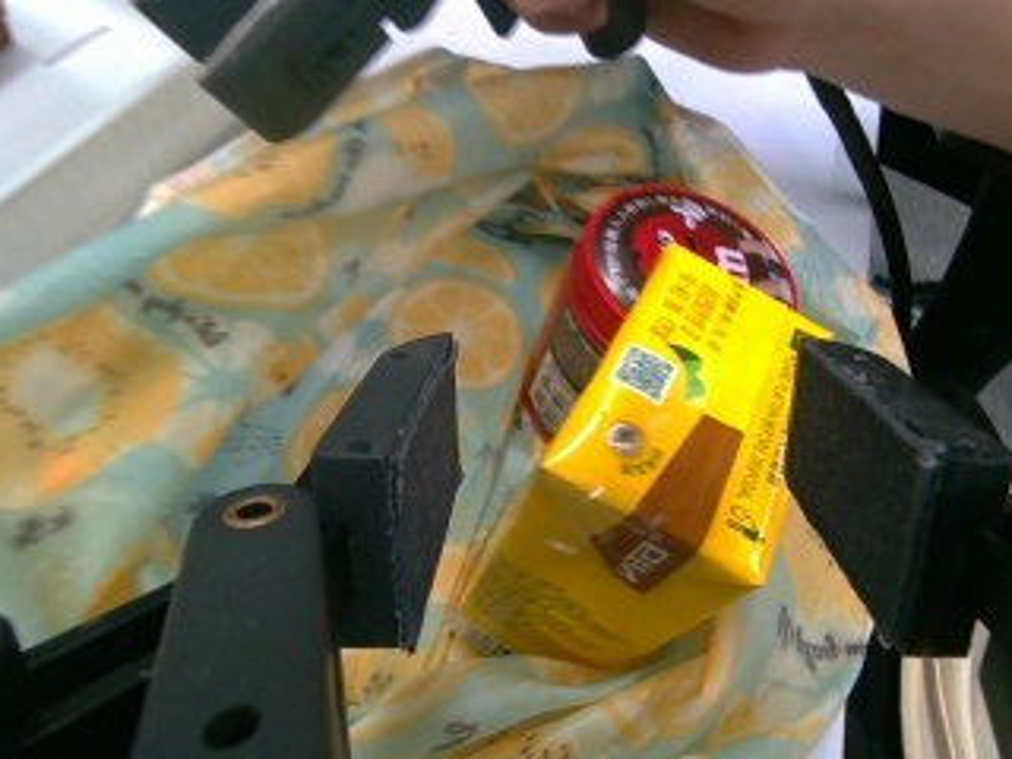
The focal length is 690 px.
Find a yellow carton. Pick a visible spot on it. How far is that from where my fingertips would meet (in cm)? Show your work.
Where the fingertips would meet: at (618, 418), depth ≈ 11.2 cm
Yellow carton: at (634, 545), depth ≈ 11.3 cm
Forward = object depth − fingertip depth = 11.3 − 11.2 = 0.1 cm
Right of the fingertips ≈ 0.3 cm
Down from the fingertips ≈ 2.1 cm
Distance = √(forward² + right² + down²) = √(0.1² + 0.3² + 2.1²) = 2.1 cm
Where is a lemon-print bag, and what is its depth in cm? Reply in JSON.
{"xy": [134, 387], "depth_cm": 14.5}
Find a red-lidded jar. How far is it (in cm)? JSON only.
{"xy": [656, 213], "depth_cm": 19.9}
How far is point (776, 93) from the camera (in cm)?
38.7
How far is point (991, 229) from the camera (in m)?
0.374
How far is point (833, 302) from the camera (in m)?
0.231
